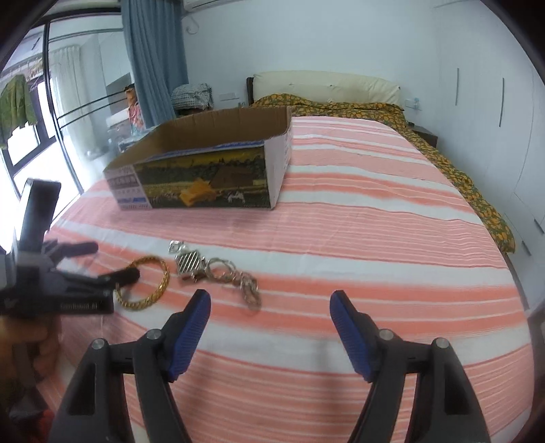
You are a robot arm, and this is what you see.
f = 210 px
I want to know how far the spot at pixel column 270, row 110 is from the camera.
33.3 centimetres

How far does the spot at pixel column 294, row 273 lie from the point of view of this shot?
18.0 centimetres

Find the depth of the spot at pixel column 211, row 189.
24.4 centimetres

In this picture, how far from the camera is the spot at pixel column 321, row 345?
13.0 centimetres

